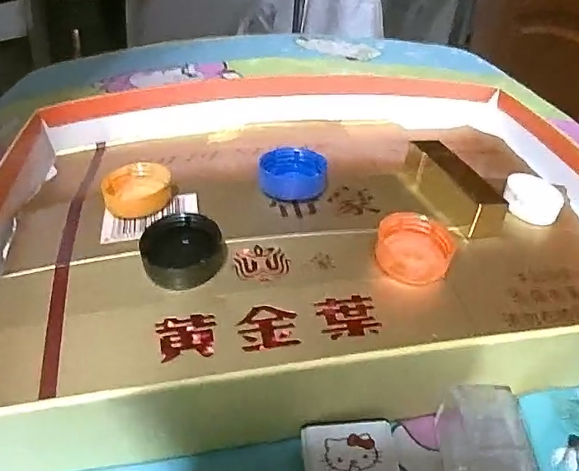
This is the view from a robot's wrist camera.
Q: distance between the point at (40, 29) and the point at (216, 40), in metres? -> 1.263 metres
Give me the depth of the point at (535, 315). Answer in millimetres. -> 178 millimetres
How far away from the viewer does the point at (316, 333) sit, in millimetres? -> 165 millimetres
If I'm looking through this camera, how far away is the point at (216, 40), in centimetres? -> 55.8 centimetres
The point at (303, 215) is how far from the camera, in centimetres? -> 21.6 centimetres
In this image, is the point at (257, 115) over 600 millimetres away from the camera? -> No
